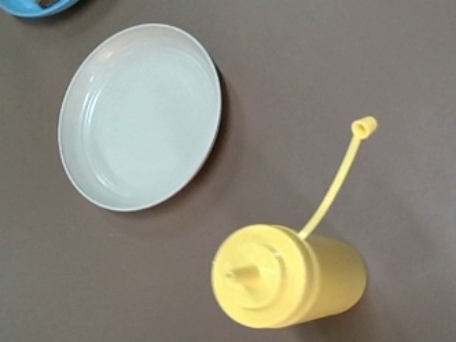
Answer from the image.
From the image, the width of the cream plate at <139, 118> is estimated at 195 millimeters.
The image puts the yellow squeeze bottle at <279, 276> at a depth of 302 millimeters.
